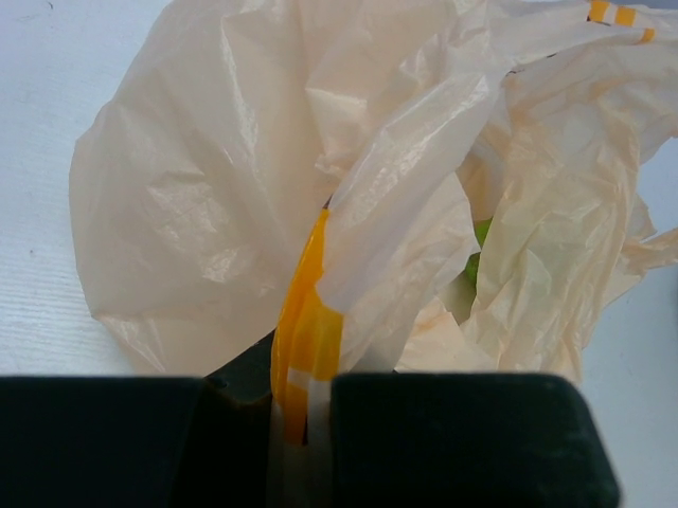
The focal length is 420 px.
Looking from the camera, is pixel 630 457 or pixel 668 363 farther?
pixel 668 363

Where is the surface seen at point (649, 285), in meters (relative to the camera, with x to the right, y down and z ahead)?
(0.335, 0.026, 0.434)

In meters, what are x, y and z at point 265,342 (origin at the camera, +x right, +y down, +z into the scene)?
(-0.016, 0.020, 0.099)

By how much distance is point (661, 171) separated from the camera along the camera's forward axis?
1.725ft

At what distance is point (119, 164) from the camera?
0.612 feet

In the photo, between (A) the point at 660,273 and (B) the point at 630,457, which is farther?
(A) the point at 660,273

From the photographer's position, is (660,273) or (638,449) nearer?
(638,449)

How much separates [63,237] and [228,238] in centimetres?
9.7

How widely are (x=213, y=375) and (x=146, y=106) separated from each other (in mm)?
145

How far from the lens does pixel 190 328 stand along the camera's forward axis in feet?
0.692

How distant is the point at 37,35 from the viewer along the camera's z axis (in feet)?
0.800

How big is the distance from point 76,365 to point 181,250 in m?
0.080

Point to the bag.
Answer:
(265, 191)

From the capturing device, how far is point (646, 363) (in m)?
0.397

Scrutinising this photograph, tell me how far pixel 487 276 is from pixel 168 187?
0.210 metres

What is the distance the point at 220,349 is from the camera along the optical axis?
0.213 m

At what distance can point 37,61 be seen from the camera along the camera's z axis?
239 mm

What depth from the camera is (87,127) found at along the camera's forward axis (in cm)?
23.9
